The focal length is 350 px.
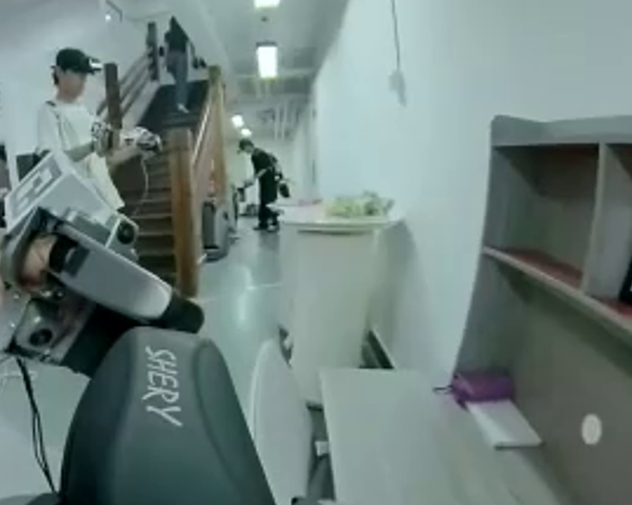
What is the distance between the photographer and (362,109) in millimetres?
2428

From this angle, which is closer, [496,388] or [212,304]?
[496,388]

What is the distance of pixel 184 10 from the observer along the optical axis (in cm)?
284.1

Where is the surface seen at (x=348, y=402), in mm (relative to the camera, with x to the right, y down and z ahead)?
(88, 329, 784)

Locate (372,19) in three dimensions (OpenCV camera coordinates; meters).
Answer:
(0.399, -1.336, 2.064)

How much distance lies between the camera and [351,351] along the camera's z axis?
59.16 inches

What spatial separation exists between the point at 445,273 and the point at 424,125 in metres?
0.600

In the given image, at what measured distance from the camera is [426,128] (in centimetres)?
149.0

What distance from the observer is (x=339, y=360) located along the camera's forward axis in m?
1.505

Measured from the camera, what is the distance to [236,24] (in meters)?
3.566

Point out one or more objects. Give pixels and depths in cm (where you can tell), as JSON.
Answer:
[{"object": "case", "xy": [175, 501], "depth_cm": 7.4}, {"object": "corridor", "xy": [236, 292]}]

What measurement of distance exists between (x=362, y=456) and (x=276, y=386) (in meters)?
0.224

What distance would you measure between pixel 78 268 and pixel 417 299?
59.01 inches

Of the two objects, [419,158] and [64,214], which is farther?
[419,158]

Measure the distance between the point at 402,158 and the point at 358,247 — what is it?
0.609 meters

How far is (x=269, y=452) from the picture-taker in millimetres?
427

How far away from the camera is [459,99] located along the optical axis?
47.75 inches
